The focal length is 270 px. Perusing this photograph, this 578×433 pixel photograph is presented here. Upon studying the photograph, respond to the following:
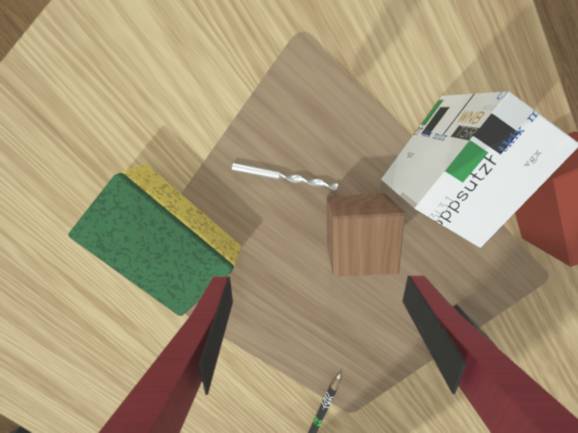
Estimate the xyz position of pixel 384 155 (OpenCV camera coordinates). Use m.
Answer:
(0.067, -0.043, 0.193)

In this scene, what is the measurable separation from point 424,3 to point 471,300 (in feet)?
0.75

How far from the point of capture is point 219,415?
12.12 inches

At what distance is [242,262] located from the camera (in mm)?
229

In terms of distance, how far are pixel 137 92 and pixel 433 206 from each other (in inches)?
7.75

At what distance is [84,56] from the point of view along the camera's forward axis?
175 millimetres

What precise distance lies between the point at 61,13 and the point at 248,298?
23.5cm

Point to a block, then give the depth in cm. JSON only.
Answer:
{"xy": [364, 234], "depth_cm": 17.0}

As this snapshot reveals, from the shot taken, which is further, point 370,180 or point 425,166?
point 370,180

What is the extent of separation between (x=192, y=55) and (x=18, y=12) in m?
1.30

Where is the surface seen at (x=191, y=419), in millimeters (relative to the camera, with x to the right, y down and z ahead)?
(-112, 232, 312)

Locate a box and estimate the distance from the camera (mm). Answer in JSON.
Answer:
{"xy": [477, 161], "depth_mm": 132}

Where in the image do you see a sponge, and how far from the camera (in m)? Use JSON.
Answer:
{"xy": [155, 238], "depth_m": 0.182}

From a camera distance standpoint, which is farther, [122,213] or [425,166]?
[122,213]

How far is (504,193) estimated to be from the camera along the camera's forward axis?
5.40 inches

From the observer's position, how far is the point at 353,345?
261 mm

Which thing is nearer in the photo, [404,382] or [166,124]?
[166,124]

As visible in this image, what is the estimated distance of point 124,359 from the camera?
0.28 metres

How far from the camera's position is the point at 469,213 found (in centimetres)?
14.2

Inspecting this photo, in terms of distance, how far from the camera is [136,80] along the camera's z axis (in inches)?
7.07

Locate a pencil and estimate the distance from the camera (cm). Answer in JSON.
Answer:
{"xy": [324, 405], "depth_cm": 28.2}
